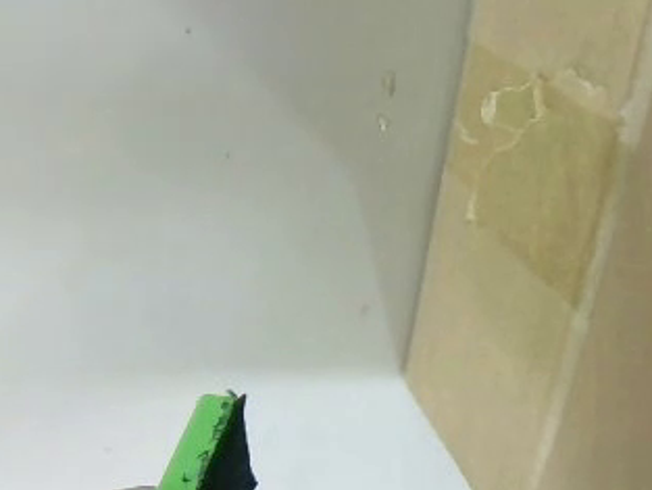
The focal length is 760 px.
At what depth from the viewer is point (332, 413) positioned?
321 millimetres

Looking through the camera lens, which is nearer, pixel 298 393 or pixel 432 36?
pixel 432 36

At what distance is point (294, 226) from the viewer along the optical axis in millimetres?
276

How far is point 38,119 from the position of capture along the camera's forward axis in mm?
233

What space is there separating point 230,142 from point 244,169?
1.2 centimetres

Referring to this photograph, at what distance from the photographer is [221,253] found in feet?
0.895

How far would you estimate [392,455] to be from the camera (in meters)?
0.344

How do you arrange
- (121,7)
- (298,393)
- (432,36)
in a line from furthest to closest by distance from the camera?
(298,393)
(432,36)
(121,7)

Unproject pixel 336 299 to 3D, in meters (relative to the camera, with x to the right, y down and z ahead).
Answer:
(0.004, 0.021, 0.296)

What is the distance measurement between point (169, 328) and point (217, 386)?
3.5 centimetres

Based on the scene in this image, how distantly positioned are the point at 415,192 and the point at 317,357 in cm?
7.8

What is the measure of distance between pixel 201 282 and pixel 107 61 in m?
0.088

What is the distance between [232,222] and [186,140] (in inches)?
1.37

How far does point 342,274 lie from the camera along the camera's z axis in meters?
0.291

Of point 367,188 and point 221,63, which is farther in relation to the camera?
point 367,188

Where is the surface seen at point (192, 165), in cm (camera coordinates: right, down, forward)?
(-4.6, -2.7, 25.5)

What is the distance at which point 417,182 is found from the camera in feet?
0.929

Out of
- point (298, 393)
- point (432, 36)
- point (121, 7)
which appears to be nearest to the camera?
point (121, 7)

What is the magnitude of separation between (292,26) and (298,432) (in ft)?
0.562

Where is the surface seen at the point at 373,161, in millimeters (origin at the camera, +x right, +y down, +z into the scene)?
(17, -30, 274)

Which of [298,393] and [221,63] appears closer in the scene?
[221,63]

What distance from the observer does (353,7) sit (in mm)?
246

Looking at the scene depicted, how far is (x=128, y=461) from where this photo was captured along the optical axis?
0.988 ft
